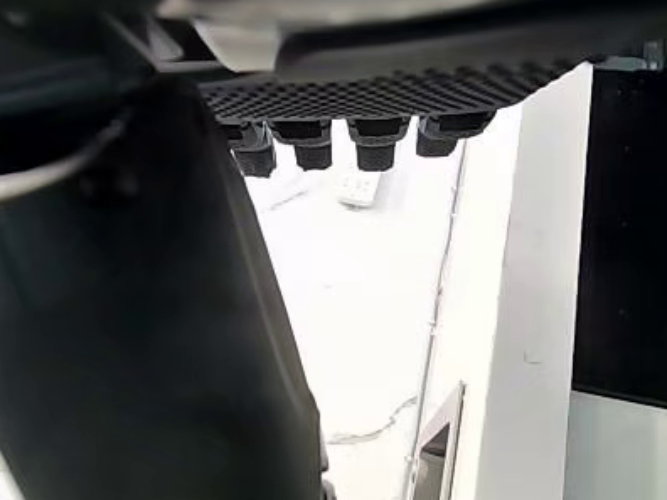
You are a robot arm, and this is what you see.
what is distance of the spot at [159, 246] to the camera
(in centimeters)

5.3 cm

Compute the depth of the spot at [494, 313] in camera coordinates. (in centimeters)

24.0 cm

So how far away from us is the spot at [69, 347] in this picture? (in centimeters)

5.0 cm

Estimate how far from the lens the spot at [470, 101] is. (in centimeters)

8.8 cm

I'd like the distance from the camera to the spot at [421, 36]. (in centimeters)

6.2 cm

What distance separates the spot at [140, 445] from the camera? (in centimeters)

5.5 cm

